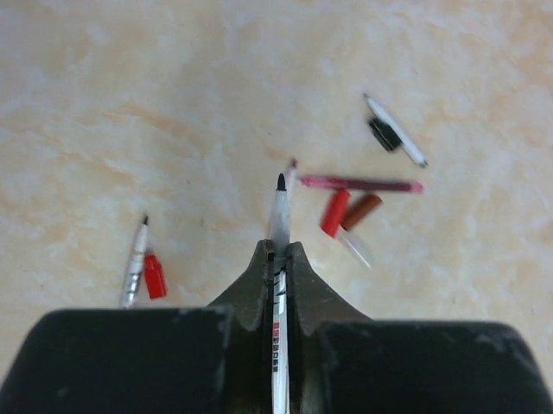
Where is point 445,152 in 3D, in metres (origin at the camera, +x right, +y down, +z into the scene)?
(0.155, -0.052, 0.317)

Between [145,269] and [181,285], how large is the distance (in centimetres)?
3.2

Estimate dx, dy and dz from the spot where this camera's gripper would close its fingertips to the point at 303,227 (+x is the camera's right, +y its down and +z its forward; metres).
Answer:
(0.019, -0.002, 0.146)

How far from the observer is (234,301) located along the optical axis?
0.084 meters

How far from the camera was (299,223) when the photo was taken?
11.59 inches

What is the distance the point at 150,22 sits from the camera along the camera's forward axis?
0.810 ft

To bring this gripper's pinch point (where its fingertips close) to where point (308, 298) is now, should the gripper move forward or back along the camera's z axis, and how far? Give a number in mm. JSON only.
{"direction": "back", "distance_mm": 64}

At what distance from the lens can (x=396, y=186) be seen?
30.3 centimetres

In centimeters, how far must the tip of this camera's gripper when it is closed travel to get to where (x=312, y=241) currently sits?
15.3

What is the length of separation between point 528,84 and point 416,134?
13.1cm

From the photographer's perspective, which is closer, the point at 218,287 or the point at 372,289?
the point at 218,287

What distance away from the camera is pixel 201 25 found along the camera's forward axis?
255 mm

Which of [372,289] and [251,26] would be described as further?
[372,289]

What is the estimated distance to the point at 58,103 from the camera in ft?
0.790

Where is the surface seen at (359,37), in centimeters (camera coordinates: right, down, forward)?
(6.7, -14.4, 28.3)

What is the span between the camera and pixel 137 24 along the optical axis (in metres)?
0.245

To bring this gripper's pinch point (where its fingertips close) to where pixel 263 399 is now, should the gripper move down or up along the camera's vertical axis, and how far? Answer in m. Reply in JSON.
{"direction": "down", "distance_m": 0.022}

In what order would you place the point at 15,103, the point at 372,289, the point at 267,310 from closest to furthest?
the point at 267,310 < the point at 15,103 < the point at 372,289

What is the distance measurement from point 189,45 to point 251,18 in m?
0.053

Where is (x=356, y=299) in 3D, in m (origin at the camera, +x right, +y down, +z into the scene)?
(0.071, 0.087, 0.318)

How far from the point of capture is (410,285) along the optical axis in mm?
329

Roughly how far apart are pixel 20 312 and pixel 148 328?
0.978ft

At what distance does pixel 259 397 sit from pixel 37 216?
25.6cm

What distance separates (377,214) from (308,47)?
6.17 inches

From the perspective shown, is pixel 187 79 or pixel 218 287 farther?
pixel 218 287

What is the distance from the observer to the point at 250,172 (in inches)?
10.96

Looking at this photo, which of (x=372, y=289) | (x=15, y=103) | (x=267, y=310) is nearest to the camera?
(x=267, y=310)
